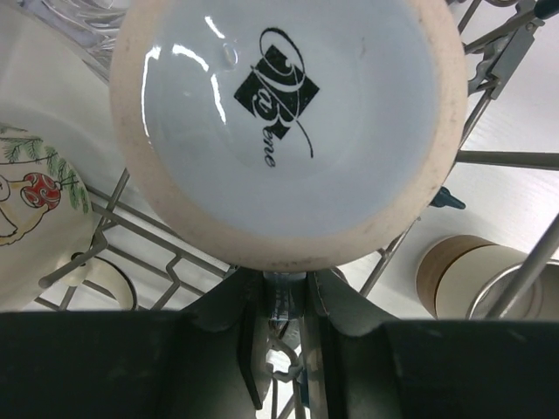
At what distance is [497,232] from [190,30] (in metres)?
0.27

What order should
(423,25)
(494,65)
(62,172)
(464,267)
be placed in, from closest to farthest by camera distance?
1. (423,25)
2. (494,65)
3. (62,172)
4. (464,267)

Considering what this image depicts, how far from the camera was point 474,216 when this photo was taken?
0.825 feet

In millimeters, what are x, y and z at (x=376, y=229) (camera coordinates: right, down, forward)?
(18, 4, 66)

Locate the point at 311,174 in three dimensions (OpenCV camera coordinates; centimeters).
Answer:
(0.5, -0.7, 6.9)

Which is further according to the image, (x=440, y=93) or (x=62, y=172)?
(x=62, y=172)

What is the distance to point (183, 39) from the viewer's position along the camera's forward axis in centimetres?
6.3

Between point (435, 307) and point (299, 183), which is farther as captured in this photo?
point (435, 307)

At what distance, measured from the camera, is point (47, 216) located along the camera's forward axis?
0.16 m

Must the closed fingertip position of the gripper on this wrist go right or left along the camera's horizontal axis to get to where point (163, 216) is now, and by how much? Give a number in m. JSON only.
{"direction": "left", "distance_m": 0.024}

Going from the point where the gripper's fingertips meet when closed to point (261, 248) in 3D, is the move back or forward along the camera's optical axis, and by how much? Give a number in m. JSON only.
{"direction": "back", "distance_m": 0.084}

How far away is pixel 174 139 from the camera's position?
6.4cm

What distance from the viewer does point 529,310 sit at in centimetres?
22.7

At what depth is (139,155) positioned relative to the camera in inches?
2.49

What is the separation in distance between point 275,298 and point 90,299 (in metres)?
0.21

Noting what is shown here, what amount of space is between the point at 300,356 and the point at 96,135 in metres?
0.19

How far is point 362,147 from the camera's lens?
0.221 ft

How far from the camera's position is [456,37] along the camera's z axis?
62 mm

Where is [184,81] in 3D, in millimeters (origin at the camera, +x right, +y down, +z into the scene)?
(-19, -24, 64)

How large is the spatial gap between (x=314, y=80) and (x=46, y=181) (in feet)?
0.54

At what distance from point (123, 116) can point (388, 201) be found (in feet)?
0.17

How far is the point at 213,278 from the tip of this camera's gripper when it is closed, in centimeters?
11.4

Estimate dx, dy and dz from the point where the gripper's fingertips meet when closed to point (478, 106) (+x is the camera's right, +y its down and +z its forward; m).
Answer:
(0.094, -0.070, 0.016)

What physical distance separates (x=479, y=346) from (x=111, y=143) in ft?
0.81

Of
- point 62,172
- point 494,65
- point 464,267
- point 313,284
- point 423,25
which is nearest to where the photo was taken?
point 423,25

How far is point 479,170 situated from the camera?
24.6 centimetres

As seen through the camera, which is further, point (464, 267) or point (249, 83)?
point (464, 267)
